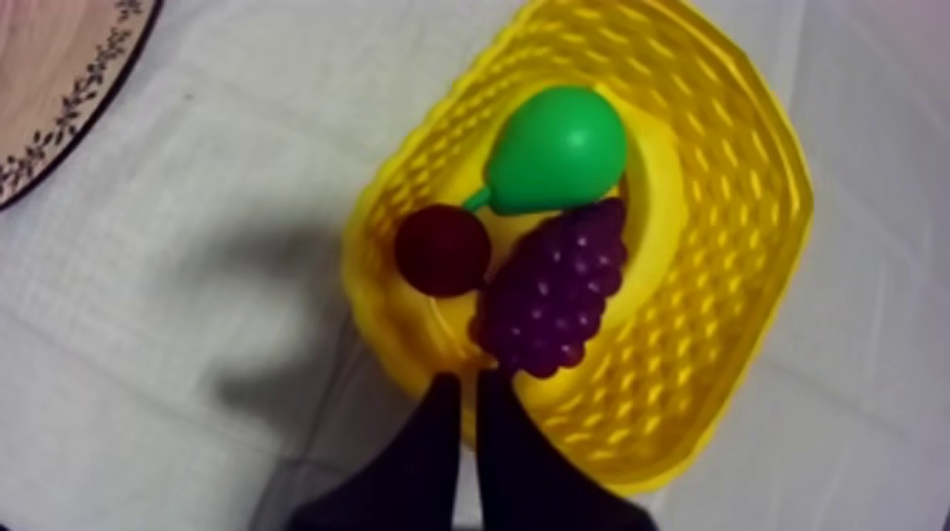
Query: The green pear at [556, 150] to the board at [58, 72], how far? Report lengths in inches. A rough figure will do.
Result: 11
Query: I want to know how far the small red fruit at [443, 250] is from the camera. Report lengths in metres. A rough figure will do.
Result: 0.26
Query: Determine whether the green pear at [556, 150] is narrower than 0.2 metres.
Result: Yes
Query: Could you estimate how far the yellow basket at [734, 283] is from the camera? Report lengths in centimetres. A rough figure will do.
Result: 27
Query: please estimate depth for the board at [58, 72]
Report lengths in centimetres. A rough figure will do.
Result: 23
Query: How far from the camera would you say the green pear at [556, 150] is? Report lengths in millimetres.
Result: 256
